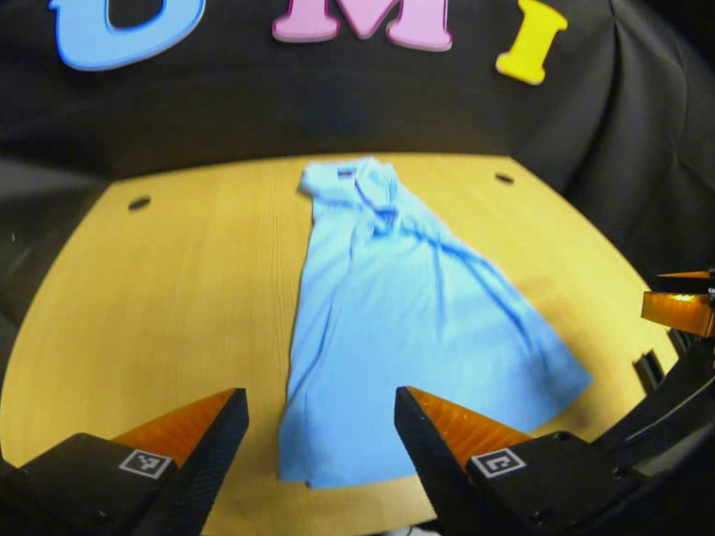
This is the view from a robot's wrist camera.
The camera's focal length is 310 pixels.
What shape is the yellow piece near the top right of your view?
It is shaped like a capital letter I.
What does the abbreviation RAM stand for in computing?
Random-access memory
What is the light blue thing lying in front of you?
It is a piece of soft fabric that looks like a shirt.
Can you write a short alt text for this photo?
A gripper with two dark and orange fingers reaches toward blue fabric on a wooden table, with colorful letters against a black backdrop.
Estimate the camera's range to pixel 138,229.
About 0.447 metres.
